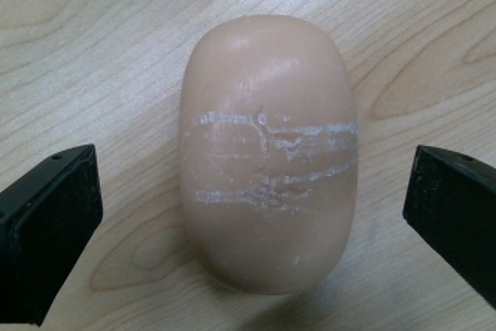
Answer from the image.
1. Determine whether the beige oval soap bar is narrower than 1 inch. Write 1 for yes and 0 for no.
0
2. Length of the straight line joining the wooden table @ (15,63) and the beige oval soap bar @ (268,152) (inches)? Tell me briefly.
Around 4.0 inches.
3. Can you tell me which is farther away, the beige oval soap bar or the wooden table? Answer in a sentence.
My answer is the wooden table.
